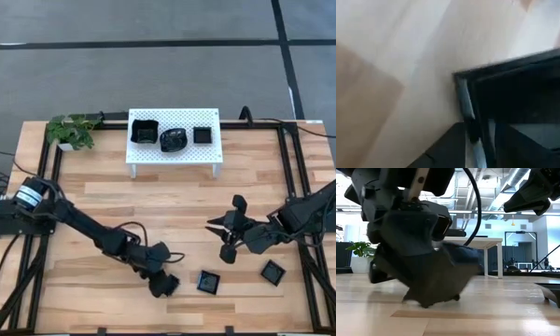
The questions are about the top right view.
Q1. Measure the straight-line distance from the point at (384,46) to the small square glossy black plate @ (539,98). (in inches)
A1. 3.0 inches.

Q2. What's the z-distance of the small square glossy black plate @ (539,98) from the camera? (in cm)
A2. 11.6 centimetres.

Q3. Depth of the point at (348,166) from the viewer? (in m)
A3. 0.086 metres.

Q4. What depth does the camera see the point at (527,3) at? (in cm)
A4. 13.6 centimetres.

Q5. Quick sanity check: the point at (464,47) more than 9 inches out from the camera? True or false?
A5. False.

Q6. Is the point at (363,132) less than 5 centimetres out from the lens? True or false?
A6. False.

